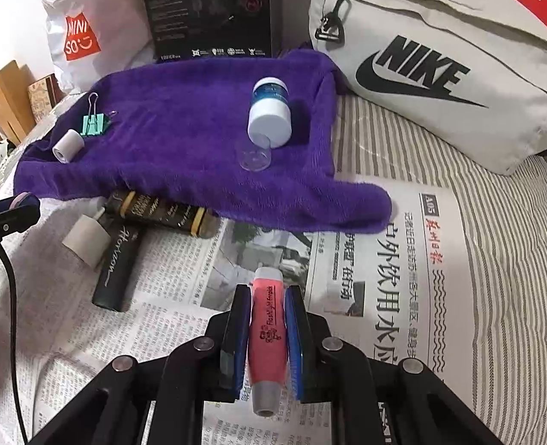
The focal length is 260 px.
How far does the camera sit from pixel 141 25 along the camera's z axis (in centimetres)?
31.4

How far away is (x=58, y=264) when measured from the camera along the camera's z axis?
162 millimetres

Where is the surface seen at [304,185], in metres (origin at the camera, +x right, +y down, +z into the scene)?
(0.018, -0.021, 0.148)

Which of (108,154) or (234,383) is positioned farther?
(108,154)

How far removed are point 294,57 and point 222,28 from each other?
0.147 meters

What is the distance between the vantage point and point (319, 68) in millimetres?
251

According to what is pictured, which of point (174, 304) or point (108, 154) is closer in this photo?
point (174, 304)

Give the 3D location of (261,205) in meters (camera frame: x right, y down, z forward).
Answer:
(-0.007, -0.010, 0.158)

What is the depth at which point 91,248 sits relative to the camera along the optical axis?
153mm

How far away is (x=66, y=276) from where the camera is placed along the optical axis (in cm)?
15.6

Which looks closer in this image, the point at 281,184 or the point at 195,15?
the point at 281,184

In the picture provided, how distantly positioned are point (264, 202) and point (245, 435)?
13.2 cm

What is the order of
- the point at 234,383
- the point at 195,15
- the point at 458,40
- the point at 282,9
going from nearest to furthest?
the point at 234,383, the point at 458,40, the point at 195,15, the point at 282,9

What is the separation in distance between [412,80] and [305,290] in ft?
0.751

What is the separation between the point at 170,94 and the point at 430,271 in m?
0.340

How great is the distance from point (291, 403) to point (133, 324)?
10.4 cm

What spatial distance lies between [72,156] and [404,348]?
1.153 ft

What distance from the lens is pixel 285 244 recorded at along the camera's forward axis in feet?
0.561

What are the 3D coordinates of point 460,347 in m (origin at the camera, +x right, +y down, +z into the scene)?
(0.117, 0.078, 0.120)

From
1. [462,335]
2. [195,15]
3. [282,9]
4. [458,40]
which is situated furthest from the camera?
[282,9]

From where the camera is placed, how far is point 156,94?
11.73 inches

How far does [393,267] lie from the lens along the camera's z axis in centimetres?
15.5

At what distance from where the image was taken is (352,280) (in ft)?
0.503
